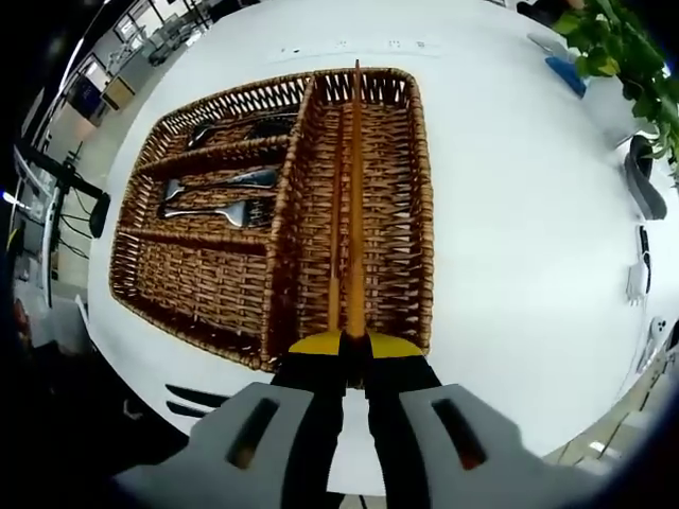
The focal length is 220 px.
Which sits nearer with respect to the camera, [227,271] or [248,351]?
[248,351]

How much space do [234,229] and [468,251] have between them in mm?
209

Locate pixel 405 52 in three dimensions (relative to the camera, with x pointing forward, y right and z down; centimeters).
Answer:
(24.1, 8.0, -27.1)

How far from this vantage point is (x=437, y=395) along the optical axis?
55 millimetres

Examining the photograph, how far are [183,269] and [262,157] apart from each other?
5.76 inches

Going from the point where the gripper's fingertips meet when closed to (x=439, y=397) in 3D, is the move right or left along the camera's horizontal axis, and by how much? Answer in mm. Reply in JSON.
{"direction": "right", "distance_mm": 17}

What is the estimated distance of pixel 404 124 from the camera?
0.195 meters

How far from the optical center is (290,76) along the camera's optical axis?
17.6 cm

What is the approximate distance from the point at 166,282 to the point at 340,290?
20.6cm

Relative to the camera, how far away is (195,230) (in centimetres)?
19.7

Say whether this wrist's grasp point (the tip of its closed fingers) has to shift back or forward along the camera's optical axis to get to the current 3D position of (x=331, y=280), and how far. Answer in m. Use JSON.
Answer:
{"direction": "forward", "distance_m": 0.041}

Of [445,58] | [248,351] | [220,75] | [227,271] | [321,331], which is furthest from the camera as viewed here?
[220,75]

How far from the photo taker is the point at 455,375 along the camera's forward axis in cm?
14.5

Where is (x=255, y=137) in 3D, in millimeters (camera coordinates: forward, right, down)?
(206, -102, -104)

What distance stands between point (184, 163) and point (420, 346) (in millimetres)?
282

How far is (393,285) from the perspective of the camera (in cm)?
16.4

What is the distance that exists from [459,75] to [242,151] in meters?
0.288

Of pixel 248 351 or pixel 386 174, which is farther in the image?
pixel 386 174

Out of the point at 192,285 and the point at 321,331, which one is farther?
the point at 192,285

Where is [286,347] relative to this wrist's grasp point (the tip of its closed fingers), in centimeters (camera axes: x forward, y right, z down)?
(1.7, -5.8, 2.6)

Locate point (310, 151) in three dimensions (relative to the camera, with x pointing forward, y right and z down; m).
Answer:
(0.187, -0.037, -0.075)

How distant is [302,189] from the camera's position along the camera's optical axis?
0.177m

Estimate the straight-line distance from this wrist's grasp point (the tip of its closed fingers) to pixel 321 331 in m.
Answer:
0.051

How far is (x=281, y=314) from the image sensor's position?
0.141m

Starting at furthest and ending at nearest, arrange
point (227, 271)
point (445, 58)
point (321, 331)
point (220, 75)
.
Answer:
point (220, 75), point (445, 58), point (227, 271), point (321, 331)

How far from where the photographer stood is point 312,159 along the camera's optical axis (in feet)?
0.631

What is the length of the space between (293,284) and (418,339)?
3.82 inches
